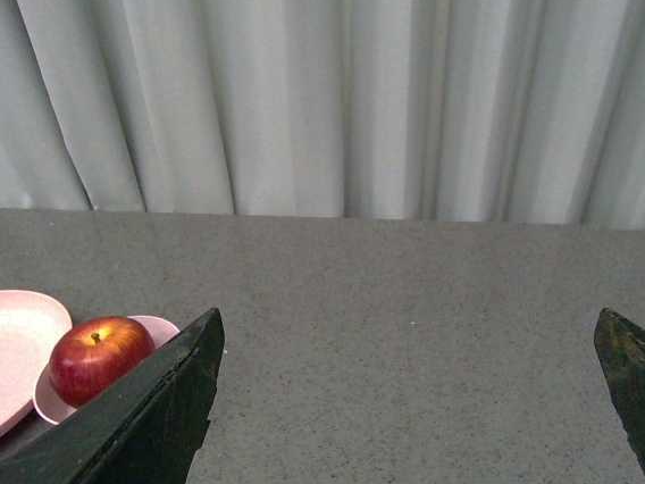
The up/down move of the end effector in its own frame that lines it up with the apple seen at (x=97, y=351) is 20.4 centimeters down.
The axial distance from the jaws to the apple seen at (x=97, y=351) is 18.2 centimeters.
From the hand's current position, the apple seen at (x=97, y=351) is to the left.
